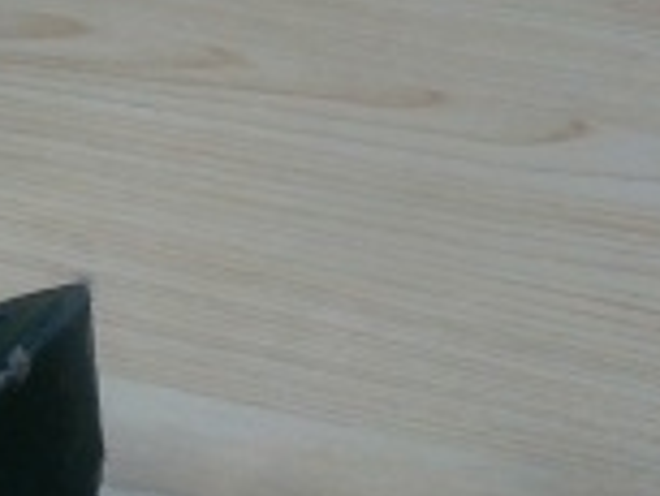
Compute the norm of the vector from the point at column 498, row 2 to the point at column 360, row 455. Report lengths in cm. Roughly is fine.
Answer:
15 cm
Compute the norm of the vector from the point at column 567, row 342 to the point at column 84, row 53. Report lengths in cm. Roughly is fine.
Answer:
13 cm
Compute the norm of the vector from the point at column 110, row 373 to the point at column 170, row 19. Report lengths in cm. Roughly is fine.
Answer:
11 cm
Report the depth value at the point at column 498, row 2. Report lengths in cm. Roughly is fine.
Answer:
25 cm
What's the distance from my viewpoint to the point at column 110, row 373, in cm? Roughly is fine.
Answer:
15 cm
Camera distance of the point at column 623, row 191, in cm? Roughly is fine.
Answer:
20 cm
